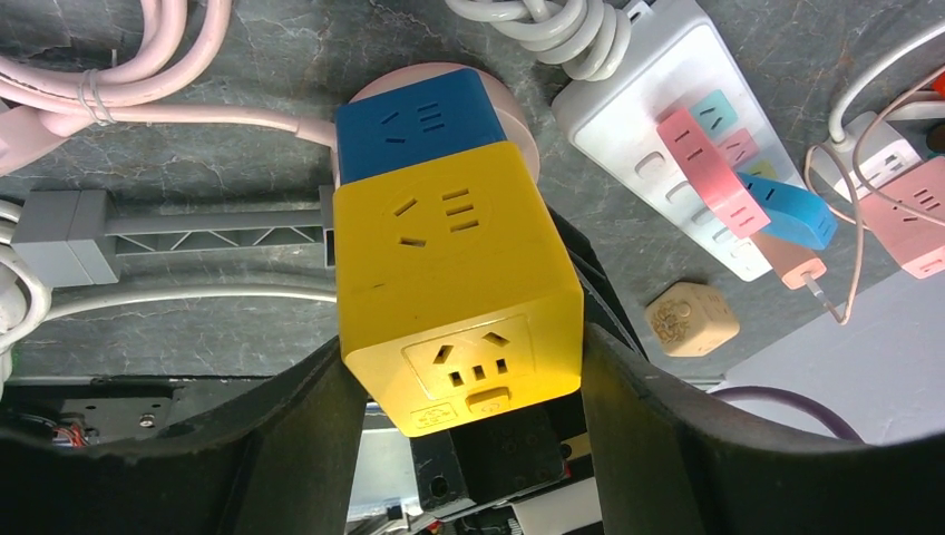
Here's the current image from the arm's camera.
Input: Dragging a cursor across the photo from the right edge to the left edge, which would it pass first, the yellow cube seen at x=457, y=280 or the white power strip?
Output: The white power strip.
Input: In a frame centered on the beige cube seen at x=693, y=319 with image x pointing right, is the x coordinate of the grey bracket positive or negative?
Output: Negative.
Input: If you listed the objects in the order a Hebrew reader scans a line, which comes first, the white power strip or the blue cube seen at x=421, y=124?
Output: The white power strip.
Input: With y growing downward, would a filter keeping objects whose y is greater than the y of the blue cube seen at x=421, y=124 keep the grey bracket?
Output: Yes.
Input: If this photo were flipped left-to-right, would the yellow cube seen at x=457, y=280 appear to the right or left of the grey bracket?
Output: Left.
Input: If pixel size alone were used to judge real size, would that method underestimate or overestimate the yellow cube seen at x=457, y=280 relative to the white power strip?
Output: Overestimate.
